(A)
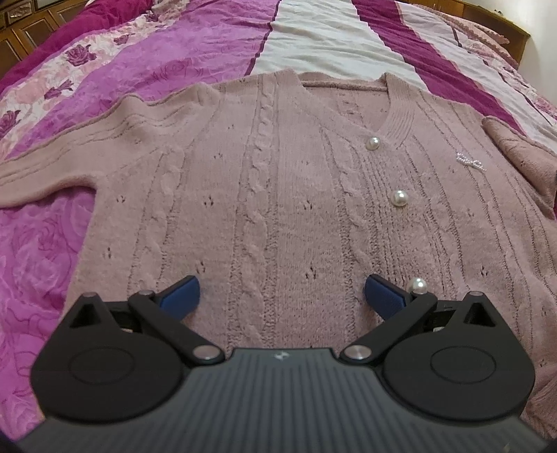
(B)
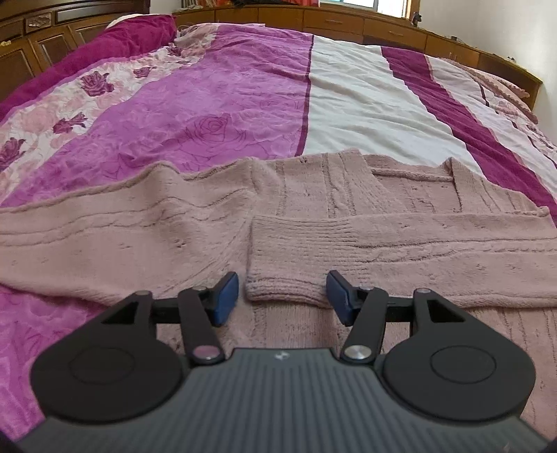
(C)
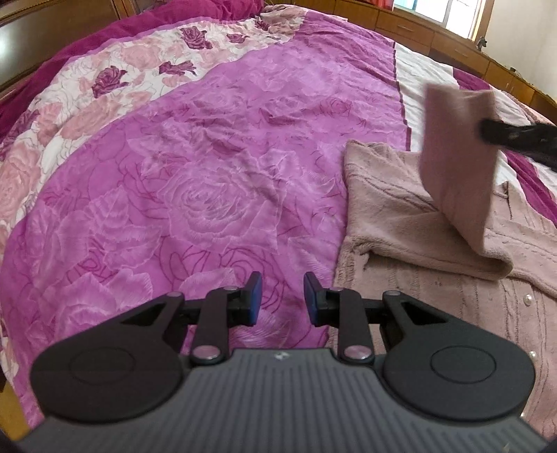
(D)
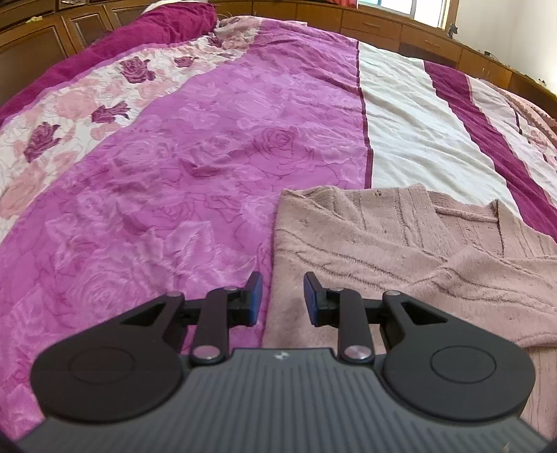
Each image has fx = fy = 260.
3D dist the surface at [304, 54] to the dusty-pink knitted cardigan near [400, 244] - 0.733m
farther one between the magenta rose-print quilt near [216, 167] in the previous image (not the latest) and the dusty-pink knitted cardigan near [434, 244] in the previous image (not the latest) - The magenta rose-print quilt
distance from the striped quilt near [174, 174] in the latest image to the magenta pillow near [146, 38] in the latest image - 0.677m
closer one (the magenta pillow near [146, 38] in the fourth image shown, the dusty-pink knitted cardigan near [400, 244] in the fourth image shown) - The dusty-pink knitted cardigan
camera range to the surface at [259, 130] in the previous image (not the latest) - 0.328m
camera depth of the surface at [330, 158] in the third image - 0.304m
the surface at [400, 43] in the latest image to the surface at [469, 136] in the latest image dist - 1.885m
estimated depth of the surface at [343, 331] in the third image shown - 0.071m
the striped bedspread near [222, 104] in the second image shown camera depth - 0.434m
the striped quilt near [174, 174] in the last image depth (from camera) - 0.289m
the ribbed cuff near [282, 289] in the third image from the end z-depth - 0.166m
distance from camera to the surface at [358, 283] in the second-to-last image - 0.184m
